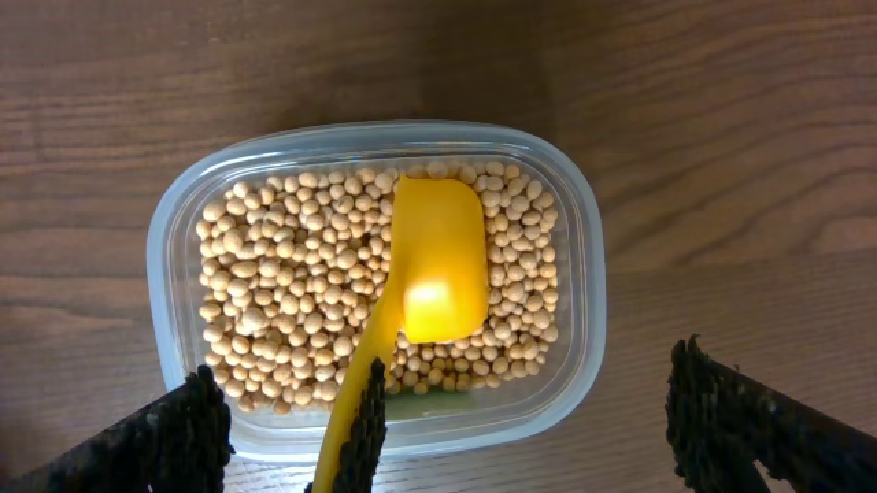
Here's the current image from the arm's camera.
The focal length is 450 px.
Operator: Follow the gripper's pointing line: does it get within 0.04 m of the bowl at x=440, y=422?
Robot: no
Operator: how much further forward from the jaw tips to the yellow scoop at x=433, y=299
Reply in plain English.
Robot: Still 0.060 m.
